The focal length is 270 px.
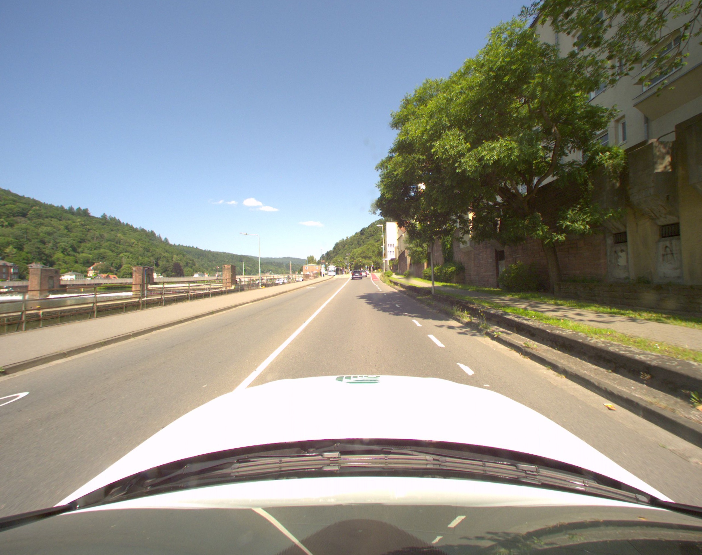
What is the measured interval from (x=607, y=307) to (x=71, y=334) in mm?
14075

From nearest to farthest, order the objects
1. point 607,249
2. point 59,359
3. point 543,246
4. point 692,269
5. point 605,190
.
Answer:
point 59,359 → point 692,269 → point 605,190 → point 607,249 → point 543,246

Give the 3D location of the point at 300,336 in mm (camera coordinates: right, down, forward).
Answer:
(-1215, 1417, 6738)

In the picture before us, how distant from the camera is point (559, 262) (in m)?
11.2

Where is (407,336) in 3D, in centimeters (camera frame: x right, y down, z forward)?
(129, 133, 634)

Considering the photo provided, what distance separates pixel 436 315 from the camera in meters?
8.99

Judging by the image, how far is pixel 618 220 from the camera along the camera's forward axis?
28.7 feet

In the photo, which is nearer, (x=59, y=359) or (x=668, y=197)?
(x=59, y=359)

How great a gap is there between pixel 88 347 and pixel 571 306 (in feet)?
40.3

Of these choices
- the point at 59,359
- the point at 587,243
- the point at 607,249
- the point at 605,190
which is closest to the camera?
the point at 59,359

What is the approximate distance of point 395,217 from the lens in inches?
549

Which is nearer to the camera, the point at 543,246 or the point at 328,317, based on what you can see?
the point at 328,317

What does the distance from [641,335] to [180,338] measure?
9.64 metres

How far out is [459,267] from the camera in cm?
2165

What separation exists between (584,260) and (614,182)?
2811 mm

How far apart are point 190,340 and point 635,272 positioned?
1296 centimetres

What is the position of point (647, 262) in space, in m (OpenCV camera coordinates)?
(8.80, -0.43, 8.03)

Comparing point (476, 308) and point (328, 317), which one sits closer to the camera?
point (476, 308)

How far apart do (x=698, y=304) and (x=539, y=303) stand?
305cm

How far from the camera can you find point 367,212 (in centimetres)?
1339

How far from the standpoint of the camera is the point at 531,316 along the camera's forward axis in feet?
19.5

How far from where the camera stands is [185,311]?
11.5 m

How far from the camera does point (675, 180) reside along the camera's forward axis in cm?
716
